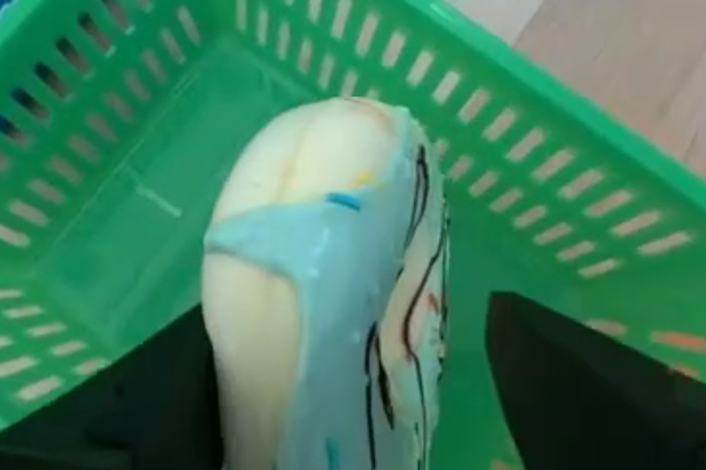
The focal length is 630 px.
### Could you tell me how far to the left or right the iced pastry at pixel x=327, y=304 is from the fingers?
0.7 cm to the left

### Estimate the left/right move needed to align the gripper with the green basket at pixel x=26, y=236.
8.0 cm to the left

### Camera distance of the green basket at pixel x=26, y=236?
Approximately 15.8 cm

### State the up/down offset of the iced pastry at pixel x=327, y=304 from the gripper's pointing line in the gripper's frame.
1.7 cm up

